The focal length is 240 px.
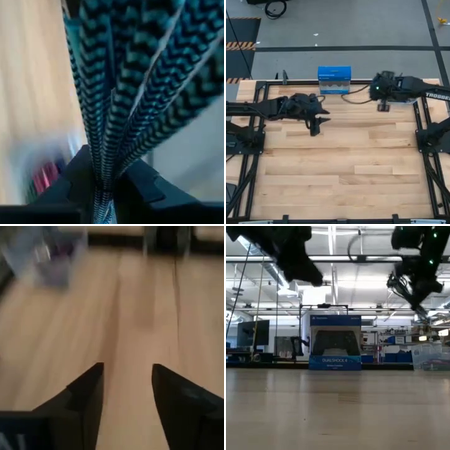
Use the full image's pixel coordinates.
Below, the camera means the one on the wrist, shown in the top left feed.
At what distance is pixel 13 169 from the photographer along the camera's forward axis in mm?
265

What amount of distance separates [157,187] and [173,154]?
182.5cm

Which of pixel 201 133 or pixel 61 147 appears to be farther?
pixel 201 133

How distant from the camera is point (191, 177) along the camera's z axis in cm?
198.2

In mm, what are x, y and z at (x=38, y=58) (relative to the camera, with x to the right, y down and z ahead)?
(-87, -64, 277)

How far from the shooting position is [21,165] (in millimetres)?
272

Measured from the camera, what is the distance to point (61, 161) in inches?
12.14

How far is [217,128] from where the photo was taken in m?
2.084

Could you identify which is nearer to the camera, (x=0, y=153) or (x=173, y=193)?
(x=173, y=193)

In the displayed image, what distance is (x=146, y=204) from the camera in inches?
2.49

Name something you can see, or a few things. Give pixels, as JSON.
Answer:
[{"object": "teal USB-C cable", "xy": [142, 73]}]

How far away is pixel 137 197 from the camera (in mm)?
69

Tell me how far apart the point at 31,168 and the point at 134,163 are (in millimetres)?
228

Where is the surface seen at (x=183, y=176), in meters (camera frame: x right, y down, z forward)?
(0.536, 0.488, 1.914)

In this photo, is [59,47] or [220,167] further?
[220,167]

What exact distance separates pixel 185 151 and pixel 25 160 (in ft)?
5.821

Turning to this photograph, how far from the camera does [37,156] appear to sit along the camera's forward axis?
0.933 ft

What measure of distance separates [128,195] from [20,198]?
24.0cm
